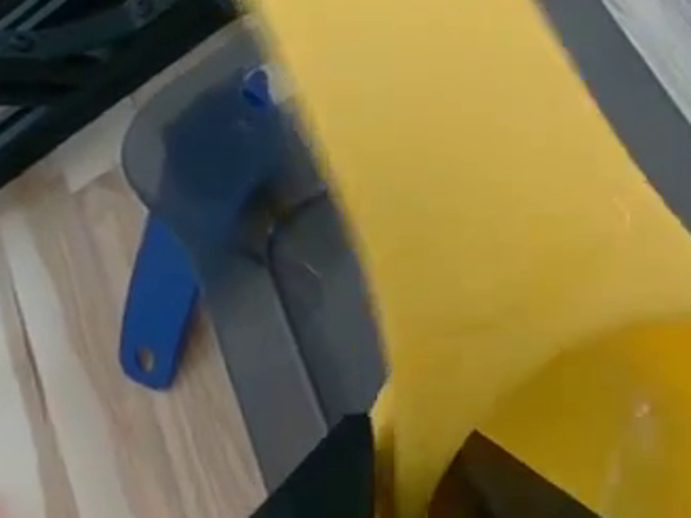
- Distance of the bowl at (395, 441) from the lens?
- 9.2 centimeters.
